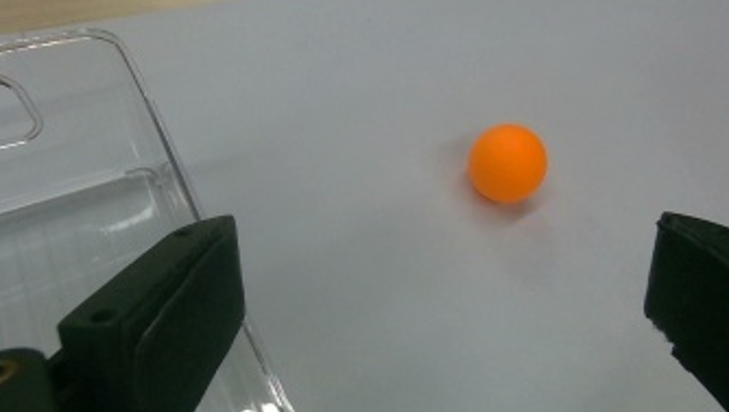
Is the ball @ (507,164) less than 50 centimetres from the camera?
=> yes
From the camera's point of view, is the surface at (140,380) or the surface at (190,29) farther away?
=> surface at (190,29)
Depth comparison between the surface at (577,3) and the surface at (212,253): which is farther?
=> surface at (577,3)
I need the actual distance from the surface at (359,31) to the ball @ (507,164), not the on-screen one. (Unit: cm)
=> 15.1
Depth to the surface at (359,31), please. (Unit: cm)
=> 31.7
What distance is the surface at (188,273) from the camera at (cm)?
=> 7.7
